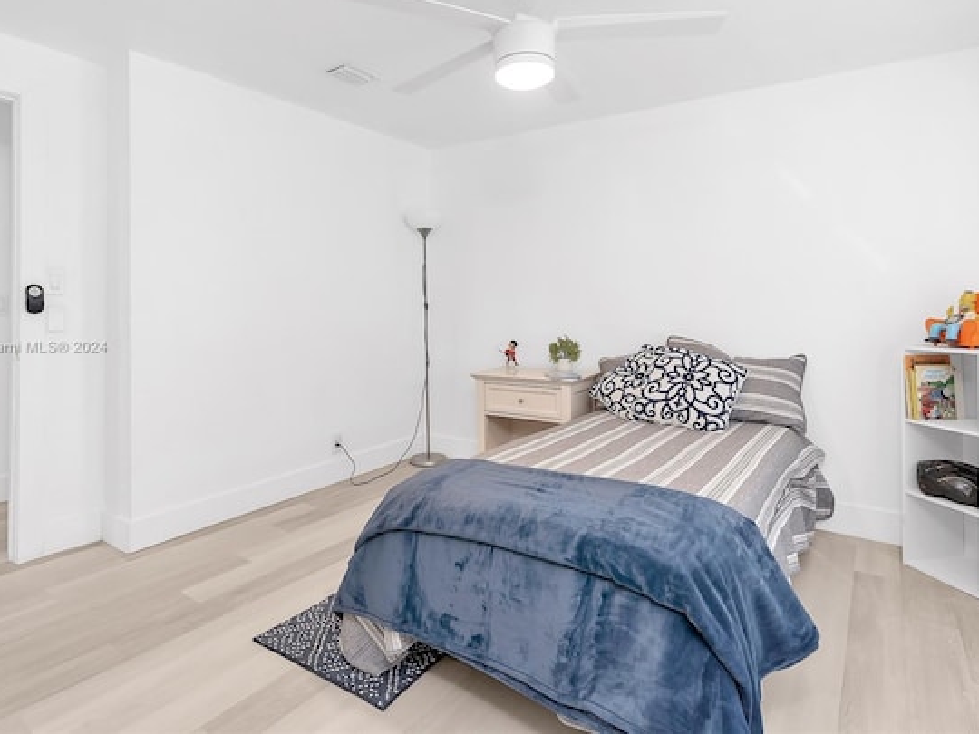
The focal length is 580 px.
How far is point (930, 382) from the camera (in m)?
2.523
